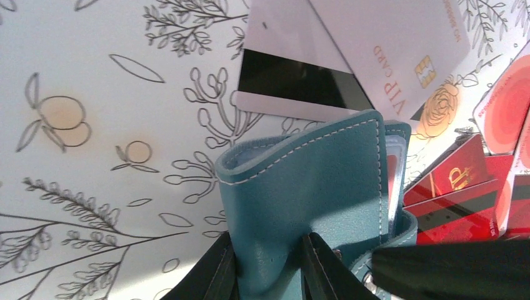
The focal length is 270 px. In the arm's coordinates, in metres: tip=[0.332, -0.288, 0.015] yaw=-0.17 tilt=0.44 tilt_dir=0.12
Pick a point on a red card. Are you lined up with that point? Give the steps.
Red card: at (460, 172)
Going straight down, the gripper lands at: (271, 247)
Gap right in the image ≈ 0.113 m
Gap up in the image ≈ 0.005 m
Image right, in the arm's axes = (cos(yaw), sin(yaw)) = (cos(-0.17), sin(-0.17)) = (0.986, -0.169)
Image up, in the arm's axes = (-sin(yaw), cos(yaw)) = (0.169, 0.986)
Move = gap right * image right + gap up * image up = 0.113 * (0.986, -0.169) + 0.005 * (0.169, 0.986) = (0.112, -0.014) m
New position = tip + move = (0.332, -0.288) + (0.112, -0.014) = (0.444, -0.302) m
Distance to move = sqrt(0.112^2 + (-0.014)^2) = 0.113 m
Lined up (within 0.02 m)? 0.113 >= 0.02, so no
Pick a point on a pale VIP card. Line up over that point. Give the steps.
Pale VIP card: at (400, 39)
Going straight down, the gripper lands at: (271, 247)
Gap right in the image ≈ 0.059 m
Gap up in the image ≈ 0.069 m
Image right, in the arm's axes = (cos(yaw), sin(yaw)) = (cos(-0.17), sin(-0.17)) = (0.986, -0.169)
Image up, in the arm's axes = (-sin(yaw), cos(yaw)) = (0.169, 0.986)
Move = gap right * image right + gap up * image up = 0.059 * (0.986, -0.169) + 0.069 * (0.169, 0.986) = (0.070, 0.058) m
New position = tip + move = (0.332, -0.288) + (0.070, 0.058) = (0.402, -0.230) m
Distance to move = sqrt(0.070^2 + 0.058^2) = 0.091 m
Lined up to begin with (within 0.02 m)? 0.091 >= 0.02, so no
